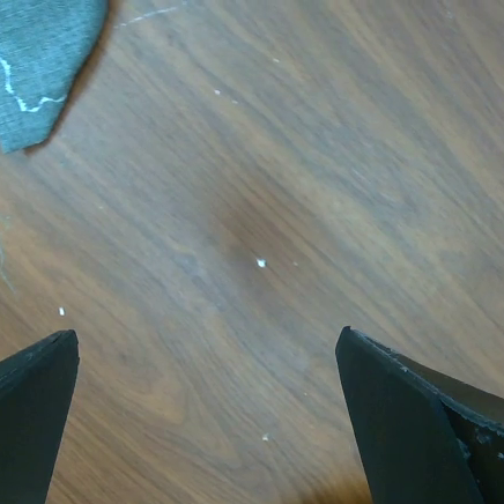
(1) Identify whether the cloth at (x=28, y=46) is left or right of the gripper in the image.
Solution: left
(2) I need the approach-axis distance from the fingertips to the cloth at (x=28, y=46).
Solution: 0.187 m
